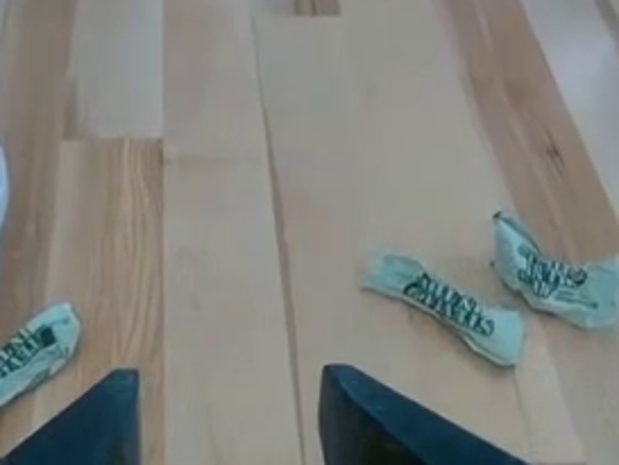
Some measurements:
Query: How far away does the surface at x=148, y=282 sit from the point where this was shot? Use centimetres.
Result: 26.8
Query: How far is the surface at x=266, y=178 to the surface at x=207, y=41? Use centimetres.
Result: 9.0
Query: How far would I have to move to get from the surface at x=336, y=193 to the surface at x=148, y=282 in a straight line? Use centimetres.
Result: 8.6
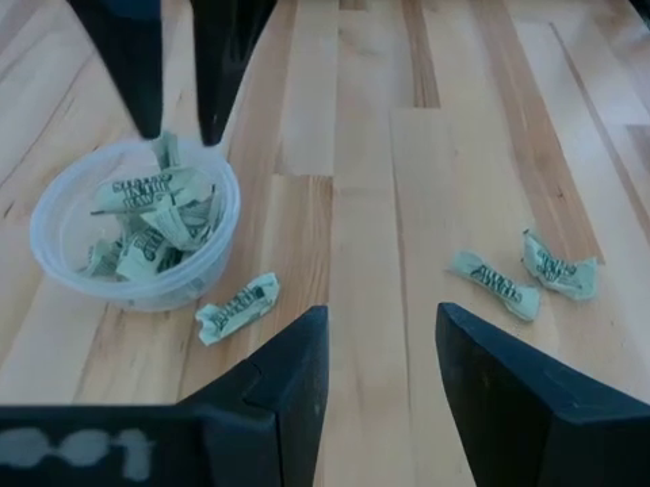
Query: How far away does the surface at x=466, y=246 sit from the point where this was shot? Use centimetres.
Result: 28.3
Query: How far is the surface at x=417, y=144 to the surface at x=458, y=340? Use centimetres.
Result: 27.4
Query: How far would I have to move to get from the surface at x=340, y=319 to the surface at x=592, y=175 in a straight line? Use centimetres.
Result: 22.5
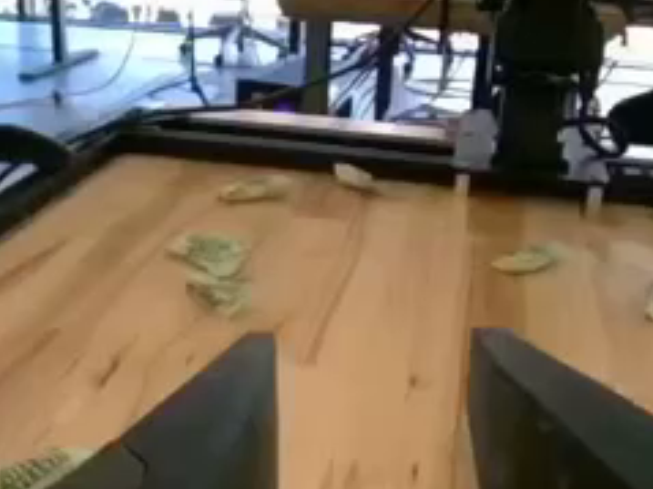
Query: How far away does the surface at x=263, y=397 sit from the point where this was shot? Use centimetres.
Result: 8.8
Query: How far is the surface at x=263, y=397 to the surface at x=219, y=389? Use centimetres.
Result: 0.4
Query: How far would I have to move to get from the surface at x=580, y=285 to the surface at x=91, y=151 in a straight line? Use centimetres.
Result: 41.1
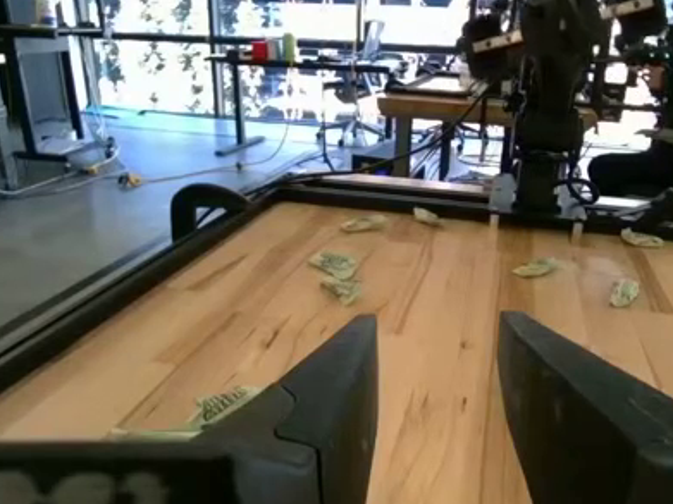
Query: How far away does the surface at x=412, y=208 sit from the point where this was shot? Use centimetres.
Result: 76.8
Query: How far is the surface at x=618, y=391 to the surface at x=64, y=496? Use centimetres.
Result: 6.3
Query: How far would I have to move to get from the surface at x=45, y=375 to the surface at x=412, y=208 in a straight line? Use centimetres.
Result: 49.1
